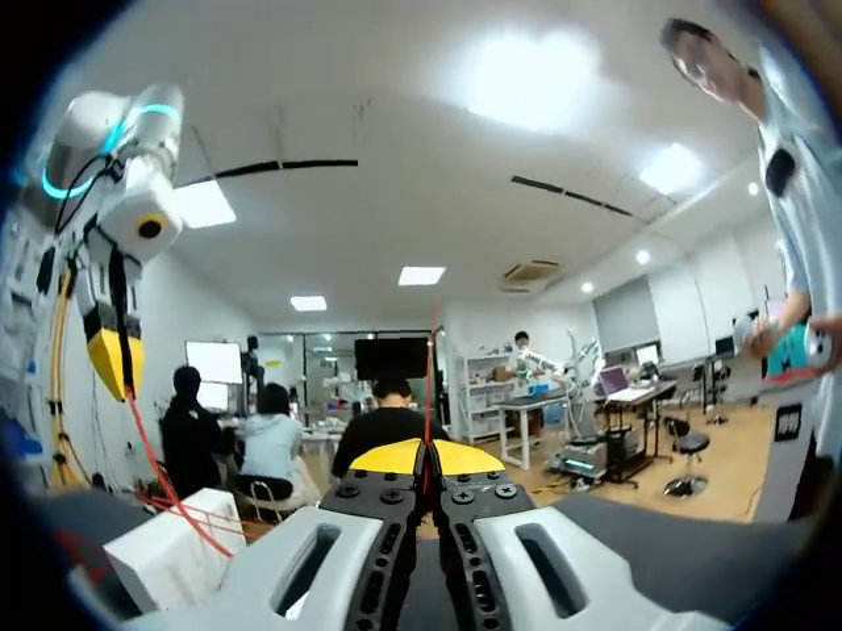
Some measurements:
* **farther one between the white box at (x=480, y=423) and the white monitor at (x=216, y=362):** the white box
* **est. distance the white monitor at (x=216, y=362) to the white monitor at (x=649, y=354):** 634.6 cm
